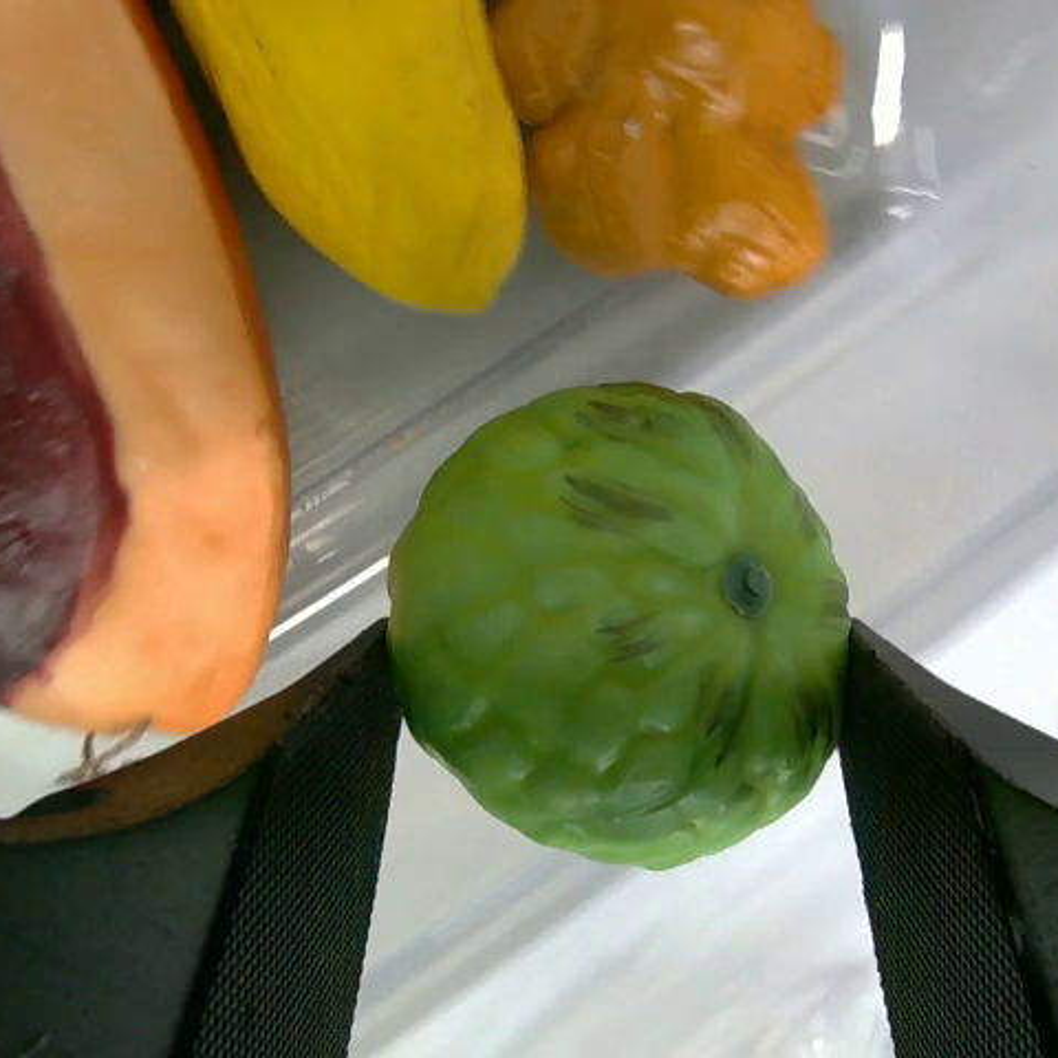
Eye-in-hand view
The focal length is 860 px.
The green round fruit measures 69 millimeters across.
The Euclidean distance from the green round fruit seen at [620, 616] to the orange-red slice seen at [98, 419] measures 104 millimeters.
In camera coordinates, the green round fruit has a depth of 113 millimeters.
